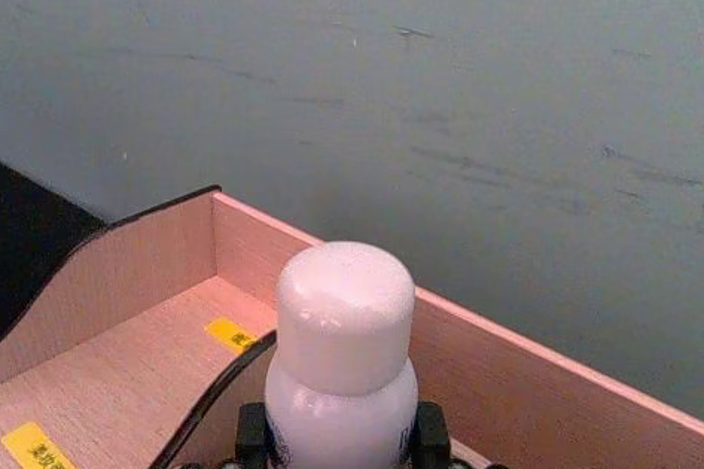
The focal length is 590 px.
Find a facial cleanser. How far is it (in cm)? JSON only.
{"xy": [340, 375], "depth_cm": 13.5}
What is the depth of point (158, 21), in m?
0.416
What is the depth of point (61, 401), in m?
0.259
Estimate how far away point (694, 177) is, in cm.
24.1
